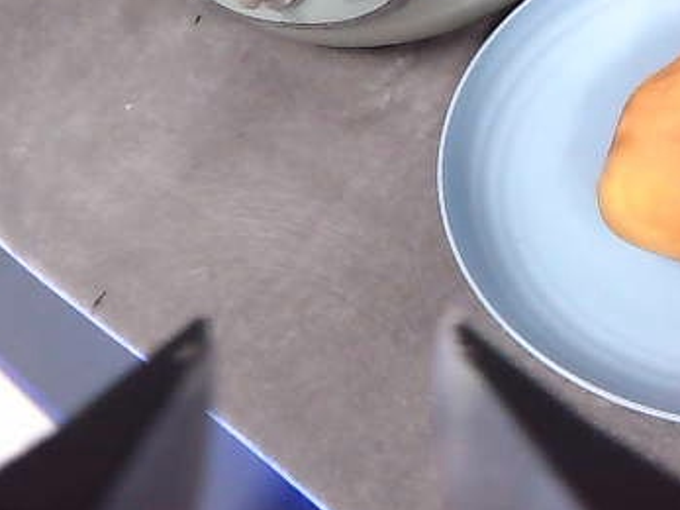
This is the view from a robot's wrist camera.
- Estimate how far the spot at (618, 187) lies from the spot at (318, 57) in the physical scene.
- 18.4 centimetres
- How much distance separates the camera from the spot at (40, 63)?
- 49.4 centimetres
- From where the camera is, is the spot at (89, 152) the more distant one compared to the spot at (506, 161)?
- yes
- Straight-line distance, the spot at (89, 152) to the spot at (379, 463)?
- 22.7 centimetres
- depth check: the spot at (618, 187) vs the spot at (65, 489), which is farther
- the spot at (618, 187)
